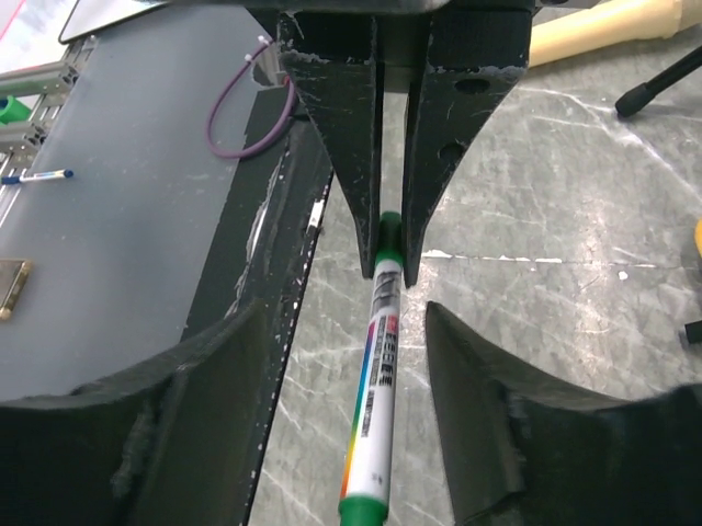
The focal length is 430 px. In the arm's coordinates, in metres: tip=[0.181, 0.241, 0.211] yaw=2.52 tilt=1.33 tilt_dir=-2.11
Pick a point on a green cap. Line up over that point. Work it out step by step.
Green cap: at (357, 510)
Where the gripper would land: (438, 396)
Error right in the image ≈ 0.019 m, after correcting for the viewing angle (in raw pixels, the point is left of the landing spot)
Error up in the image ≈ -0.055 m
Image right, in the arm's axes = (cos(yaw), sin(yaw)) = (cos(2.52), sin(2.52)) = (-0.813, 0.582)
Image up, in the arm's axes = (-sin(yaw), cos(yaw)) = (-0.582, -0.813)
Move = error right × image right + error up × image up = 0.019 × (-0.813, 0.582) + (-0.055) × (-0.582, -0.813) = (0.017, 0.056) m
Goal = tip + move = (0.181, 0.241) + (0.017, 0.056) = (0.198, 0.297) m
Length of the move = √(0.017² + 0.056²) = 0.059 m
Lined up before moving (within 0.02 m)? 0.059 ≥ 0.02, so no
